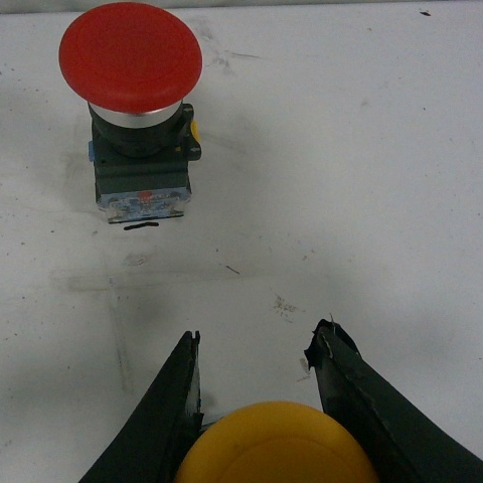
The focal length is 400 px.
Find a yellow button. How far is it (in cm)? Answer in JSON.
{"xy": [272, 447], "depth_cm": 6.5}
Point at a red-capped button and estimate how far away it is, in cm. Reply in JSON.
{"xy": [131, 55], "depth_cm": 10.9}
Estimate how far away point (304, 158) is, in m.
0.19
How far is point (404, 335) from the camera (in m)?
0.16
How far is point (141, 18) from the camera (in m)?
0.11
